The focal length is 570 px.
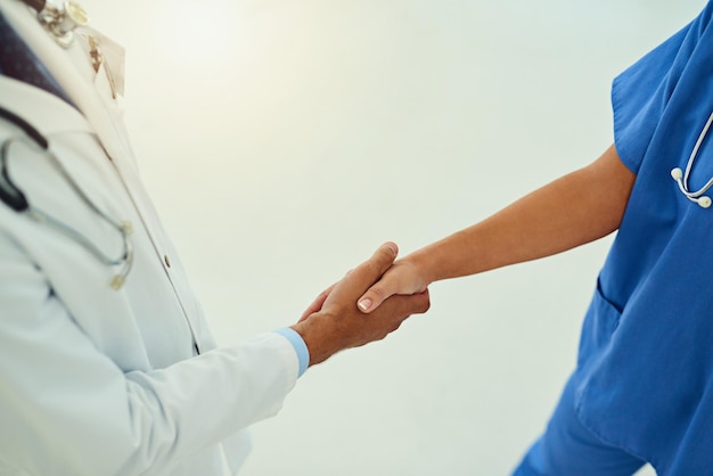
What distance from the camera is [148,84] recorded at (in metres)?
2.16

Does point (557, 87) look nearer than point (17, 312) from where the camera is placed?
No

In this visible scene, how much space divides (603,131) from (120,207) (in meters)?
1.81

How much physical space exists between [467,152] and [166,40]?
1282 mm

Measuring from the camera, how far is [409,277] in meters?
1.00

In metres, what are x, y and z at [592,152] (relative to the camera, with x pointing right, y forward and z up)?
(0.81, 1.94, 0.30)

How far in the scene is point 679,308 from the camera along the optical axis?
2.35 feet

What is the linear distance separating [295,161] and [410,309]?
3.61 ft

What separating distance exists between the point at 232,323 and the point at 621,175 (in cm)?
120

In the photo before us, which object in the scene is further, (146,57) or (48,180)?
(146,57)

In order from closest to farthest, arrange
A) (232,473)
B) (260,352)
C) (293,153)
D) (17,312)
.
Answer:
(17,312)
(260,352)
(232,473)
(293,153)

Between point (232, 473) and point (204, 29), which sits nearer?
point (232, 473)

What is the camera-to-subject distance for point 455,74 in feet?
7.10

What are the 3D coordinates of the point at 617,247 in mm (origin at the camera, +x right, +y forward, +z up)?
(389, 841, -14)

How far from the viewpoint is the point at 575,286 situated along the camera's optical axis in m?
1.71

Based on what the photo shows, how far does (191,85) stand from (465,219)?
1168mm

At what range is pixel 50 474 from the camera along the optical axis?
555 mm

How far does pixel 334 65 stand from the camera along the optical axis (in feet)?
7.26

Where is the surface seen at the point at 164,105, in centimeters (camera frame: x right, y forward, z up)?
(-72, 213, 50)

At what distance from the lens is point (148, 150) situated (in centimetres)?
203

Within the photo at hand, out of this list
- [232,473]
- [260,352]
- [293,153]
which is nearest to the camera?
[260,352]

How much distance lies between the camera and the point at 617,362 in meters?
0.81

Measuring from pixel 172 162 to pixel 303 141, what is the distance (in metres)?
0.47
